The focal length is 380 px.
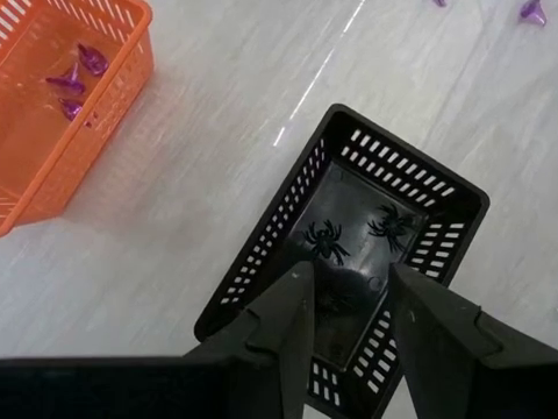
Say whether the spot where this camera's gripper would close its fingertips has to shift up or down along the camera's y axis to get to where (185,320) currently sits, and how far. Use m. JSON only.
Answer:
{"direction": "down", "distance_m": 0.054}

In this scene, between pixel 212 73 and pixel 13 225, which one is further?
pixel 212 73

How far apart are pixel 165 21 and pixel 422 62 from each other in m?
0.194

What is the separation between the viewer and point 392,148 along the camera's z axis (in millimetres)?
224

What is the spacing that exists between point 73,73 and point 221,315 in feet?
0.639

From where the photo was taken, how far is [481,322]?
0.066 metres

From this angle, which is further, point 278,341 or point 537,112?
point 537,112

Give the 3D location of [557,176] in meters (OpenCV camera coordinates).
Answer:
(0.216, -0.026, 0.270)

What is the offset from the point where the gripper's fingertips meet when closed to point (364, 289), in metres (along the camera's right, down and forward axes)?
(0.038, 0.035, 0.149)

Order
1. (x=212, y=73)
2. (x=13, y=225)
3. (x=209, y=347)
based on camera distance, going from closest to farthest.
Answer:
(x=209, y=347) < (x=13, y=225) < (x=212, y=73)

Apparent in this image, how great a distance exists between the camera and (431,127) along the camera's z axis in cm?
27.5

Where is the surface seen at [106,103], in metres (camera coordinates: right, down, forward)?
(-0.101, -0.063, 0.234)

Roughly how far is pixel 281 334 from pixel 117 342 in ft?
0.746

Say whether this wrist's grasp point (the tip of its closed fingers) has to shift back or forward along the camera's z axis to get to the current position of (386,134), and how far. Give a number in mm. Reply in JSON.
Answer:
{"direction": "forward", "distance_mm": 110}

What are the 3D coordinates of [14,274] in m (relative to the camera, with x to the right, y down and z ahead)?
(-0.171, 0.042, 0.261)

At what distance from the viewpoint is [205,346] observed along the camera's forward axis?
0.208 feet

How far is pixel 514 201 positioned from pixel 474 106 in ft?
0.260

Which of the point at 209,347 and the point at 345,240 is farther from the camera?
the point at 345,240

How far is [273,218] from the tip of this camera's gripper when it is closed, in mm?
119

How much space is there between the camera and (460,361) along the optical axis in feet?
0.196

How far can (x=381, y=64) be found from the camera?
0.281 meters

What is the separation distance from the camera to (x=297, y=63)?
11.04 inches

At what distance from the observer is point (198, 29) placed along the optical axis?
283mm

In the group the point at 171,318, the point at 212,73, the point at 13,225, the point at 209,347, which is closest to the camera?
the point at 209,347

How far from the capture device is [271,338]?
64mm

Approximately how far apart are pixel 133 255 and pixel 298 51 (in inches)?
7.35

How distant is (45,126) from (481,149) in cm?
31.1
